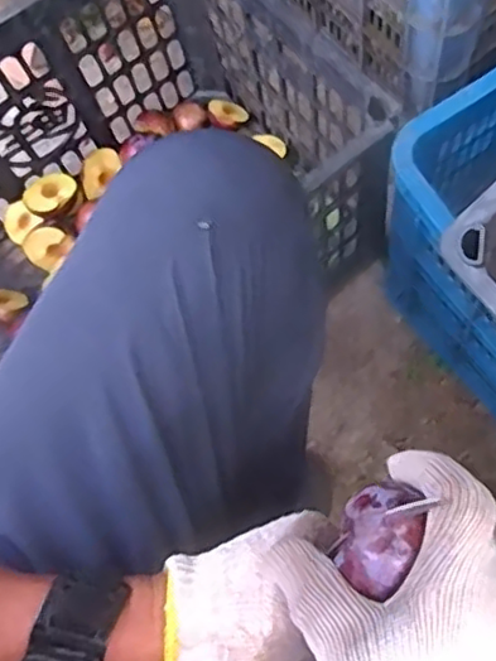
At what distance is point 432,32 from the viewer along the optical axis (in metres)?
0.785

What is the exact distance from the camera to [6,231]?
91.6 cm

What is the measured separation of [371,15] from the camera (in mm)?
856

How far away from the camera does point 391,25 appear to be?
2.773 feet

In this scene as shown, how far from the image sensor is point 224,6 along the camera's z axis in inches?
31.78

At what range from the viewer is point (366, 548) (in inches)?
13.16

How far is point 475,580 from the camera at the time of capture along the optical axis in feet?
1.008

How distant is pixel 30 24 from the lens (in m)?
0.740

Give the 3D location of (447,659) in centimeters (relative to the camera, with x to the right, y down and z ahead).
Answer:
(7.8, 12.6, 29.4)

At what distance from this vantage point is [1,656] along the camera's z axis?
37.1 cm
